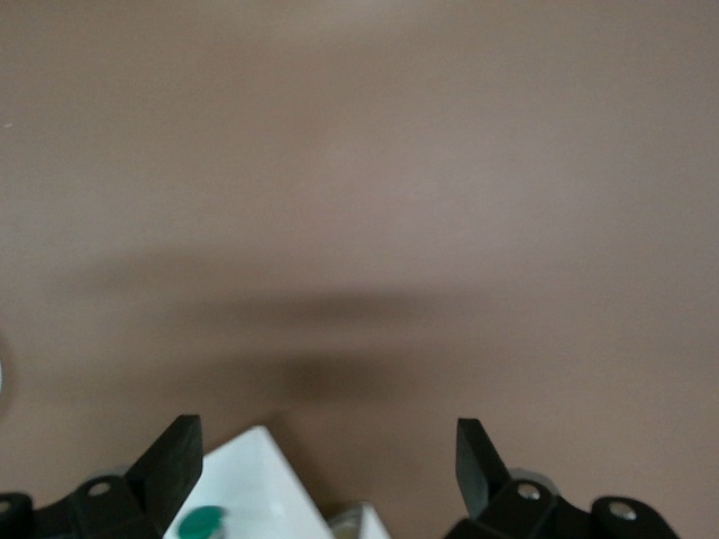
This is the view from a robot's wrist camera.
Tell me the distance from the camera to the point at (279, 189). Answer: 443 millimetres
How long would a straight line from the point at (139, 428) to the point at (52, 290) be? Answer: 180 millimetres
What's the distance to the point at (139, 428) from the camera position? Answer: 471 millimetres
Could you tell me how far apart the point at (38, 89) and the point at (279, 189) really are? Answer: 285 millimetres
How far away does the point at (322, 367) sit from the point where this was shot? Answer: 449 millimetres
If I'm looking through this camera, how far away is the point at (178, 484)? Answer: 131 millimetres
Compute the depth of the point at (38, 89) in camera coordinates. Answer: 461 millimetres
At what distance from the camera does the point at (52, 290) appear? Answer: 473 millimetres
